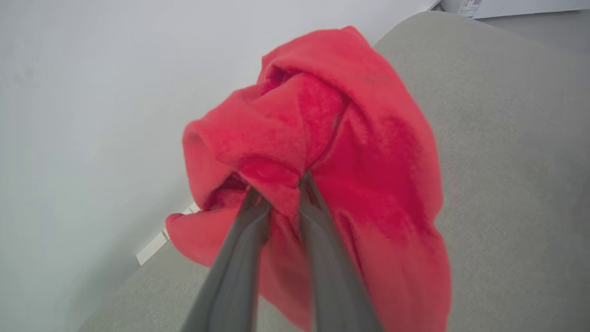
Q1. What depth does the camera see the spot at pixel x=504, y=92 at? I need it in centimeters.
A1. Approximately 42.7cm

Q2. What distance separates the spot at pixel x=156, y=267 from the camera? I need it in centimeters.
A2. Approximately 36.4cm

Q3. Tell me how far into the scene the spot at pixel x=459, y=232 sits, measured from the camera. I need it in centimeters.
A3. Approximately 31.7cm

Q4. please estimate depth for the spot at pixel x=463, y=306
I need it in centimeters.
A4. Approximately 28.0cm

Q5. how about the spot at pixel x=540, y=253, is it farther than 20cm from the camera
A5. Yes

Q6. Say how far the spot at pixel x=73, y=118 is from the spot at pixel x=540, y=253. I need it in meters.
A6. Approximately 0.676m

